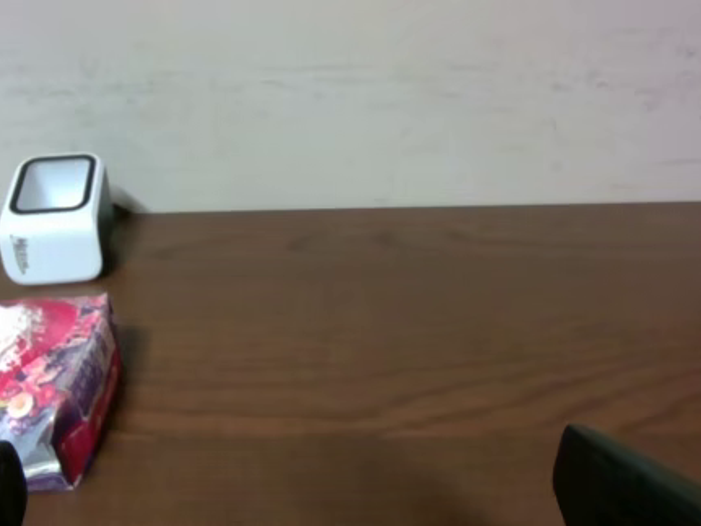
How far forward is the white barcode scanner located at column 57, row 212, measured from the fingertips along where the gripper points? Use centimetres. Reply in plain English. The white barcode scanner located at column 57, row 212: 38 cm.
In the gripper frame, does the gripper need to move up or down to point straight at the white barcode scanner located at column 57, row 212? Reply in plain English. Move down.
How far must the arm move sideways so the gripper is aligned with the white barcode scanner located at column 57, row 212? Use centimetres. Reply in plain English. Probably 20 cm left.
